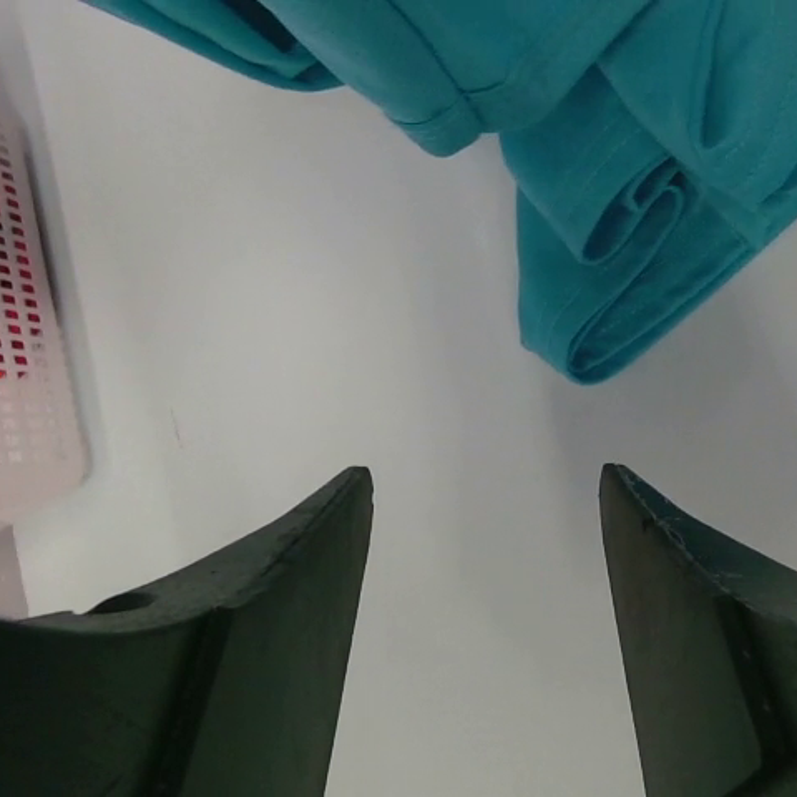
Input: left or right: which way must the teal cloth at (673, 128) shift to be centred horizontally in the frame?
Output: left
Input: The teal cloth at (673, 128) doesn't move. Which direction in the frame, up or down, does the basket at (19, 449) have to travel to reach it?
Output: up
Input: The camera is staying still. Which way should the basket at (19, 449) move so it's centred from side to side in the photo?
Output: right
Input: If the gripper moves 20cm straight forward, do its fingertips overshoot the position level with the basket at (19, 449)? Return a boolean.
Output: True
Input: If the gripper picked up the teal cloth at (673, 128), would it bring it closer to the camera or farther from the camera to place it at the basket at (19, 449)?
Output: farther
